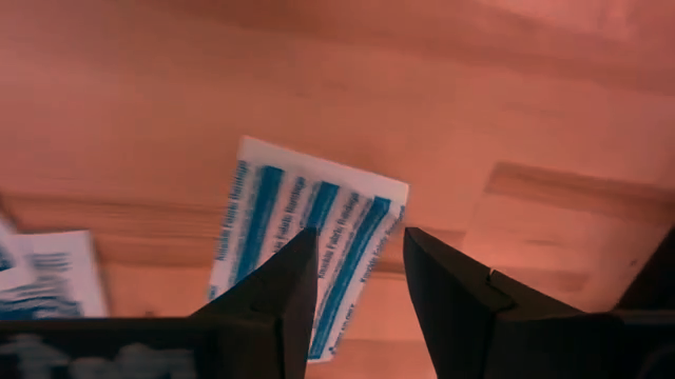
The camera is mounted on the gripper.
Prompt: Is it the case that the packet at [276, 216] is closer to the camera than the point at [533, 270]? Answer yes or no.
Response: Yes.

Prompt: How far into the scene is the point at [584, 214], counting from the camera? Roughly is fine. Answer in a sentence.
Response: The depth is 14 centimeters.

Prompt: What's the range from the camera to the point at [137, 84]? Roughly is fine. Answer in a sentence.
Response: It's roughly 9 centimeters from the lens.

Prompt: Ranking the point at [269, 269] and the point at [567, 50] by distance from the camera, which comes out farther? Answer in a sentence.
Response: The point at [567, 50] is further.

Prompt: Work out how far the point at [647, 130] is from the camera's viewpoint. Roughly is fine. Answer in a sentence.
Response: Its depth is about 12 centimeters.

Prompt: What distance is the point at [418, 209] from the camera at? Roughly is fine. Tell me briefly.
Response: Approximately 12 centimeters.

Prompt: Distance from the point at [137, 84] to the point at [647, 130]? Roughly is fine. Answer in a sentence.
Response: My estimate is 17 centimeters.

